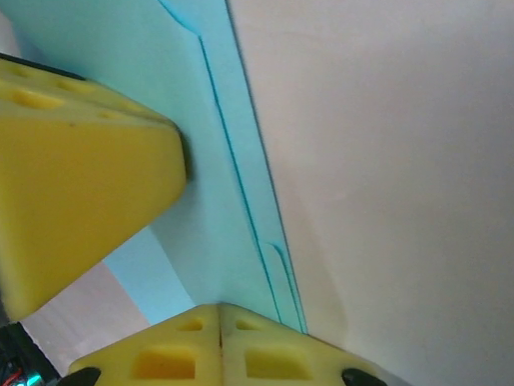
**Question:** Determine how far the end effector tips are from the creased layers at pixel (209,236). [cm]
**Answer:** Something like 2.3 centimetres.

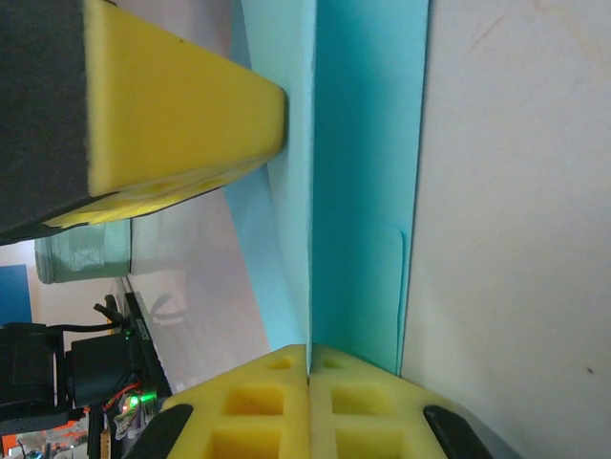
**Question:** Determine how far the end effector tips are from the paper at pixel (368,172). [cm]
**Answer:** Something like 4.9 centimetres.

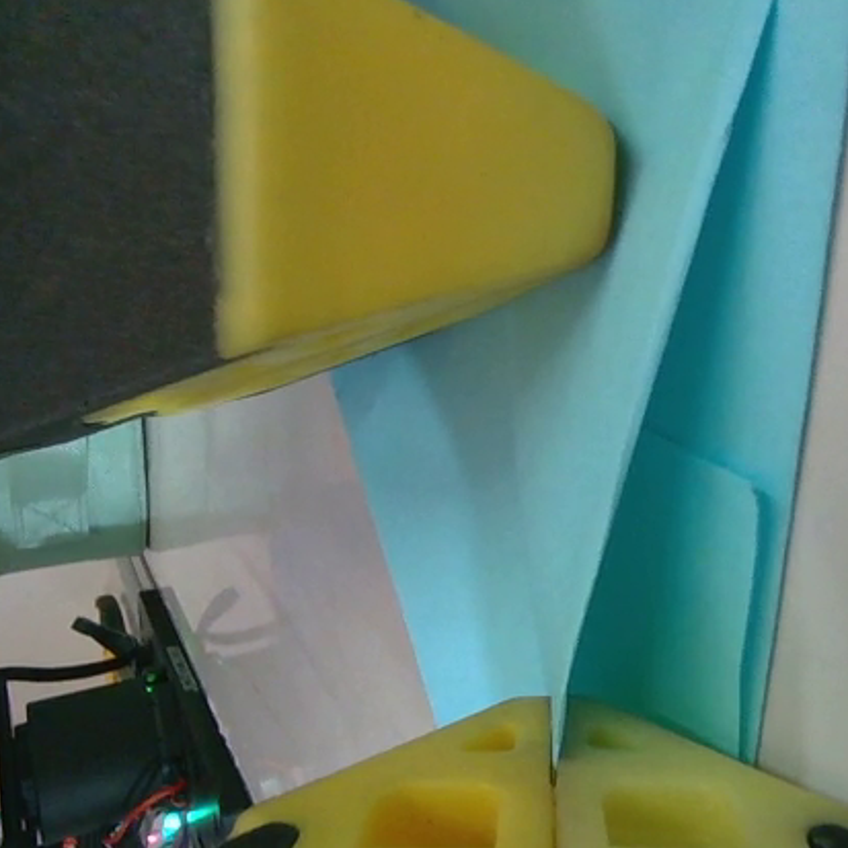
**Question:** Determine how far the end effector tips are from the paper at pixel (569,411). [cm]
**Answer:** Something like 3.8 centimetres.

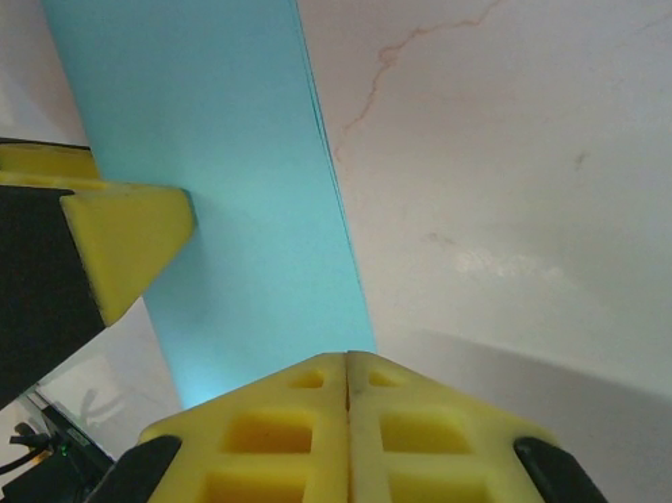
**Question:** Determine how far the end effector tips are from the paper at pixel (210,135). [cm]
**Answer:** Something like 9.1 centimetres.

